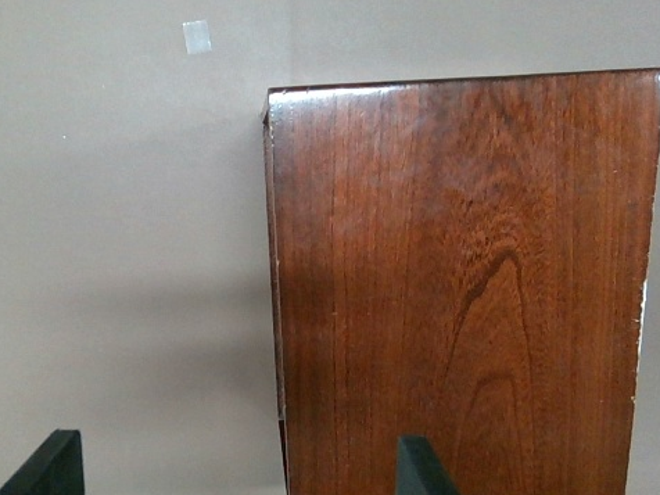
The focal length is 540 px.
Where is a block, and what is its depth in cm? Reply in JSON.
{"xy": [461, 222], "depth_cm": 36.0}
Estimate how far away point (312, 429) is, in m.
0.39
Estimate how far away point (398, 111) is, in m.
0.34
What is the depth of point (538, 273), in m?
0.37
